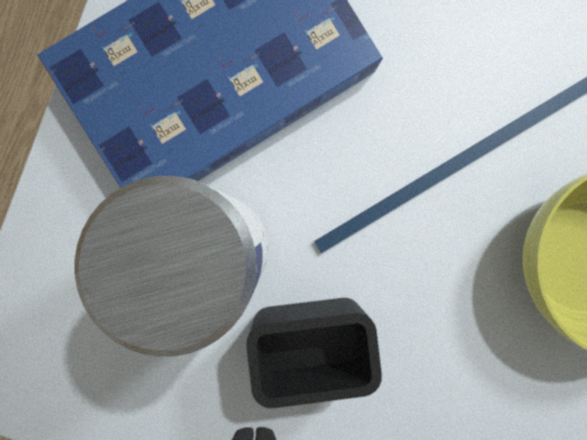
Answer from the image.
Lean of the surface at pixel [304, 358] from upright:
90°
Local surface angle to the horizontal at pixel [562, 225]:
0°
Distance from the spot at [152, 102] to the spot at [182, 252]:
13cm
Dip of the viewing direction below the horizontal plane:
89°
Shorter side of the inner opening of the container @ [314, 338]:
4cm
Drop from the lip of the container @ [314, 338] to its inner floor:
4cm
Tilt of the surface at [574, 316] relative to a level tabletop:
41°
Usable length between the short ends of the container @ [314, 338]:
6cm
